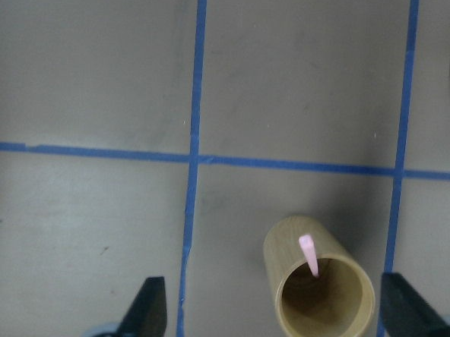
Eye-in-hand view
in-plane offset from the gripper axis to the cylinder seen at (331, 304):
7 cm to the right; 10 cm down.
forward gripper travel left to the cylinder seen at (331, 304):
17 cm.
